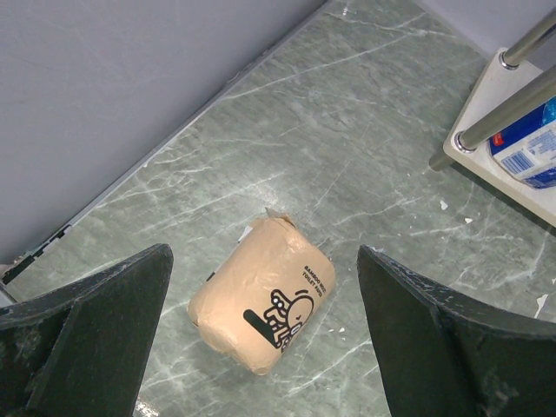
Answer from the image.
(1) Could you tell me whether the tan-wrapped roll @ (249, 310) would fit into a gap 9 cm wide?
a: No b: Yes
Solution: a
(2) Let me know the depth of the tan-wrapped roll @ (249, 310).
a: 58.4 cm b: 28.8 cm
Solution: b
